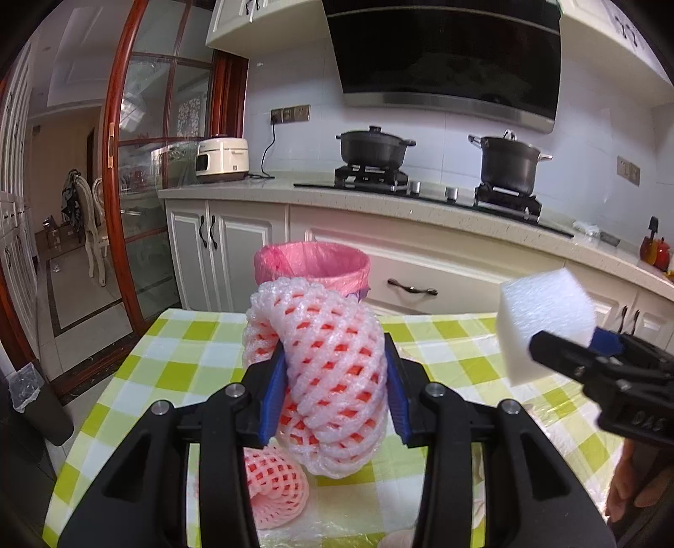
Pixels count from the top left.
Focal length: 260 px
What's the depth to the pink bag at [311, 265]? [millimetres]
678

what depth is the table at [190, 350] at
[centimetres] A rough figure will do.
35

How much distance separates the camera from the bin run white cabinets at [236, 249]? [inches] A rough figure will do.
34

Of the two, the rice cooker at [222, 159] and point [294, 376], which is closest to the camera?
point [294, 376]

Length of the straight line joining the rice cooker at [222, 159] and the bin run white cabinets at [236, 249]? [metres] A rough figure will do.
0.54

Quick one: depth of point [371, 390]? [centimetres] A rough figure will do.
9

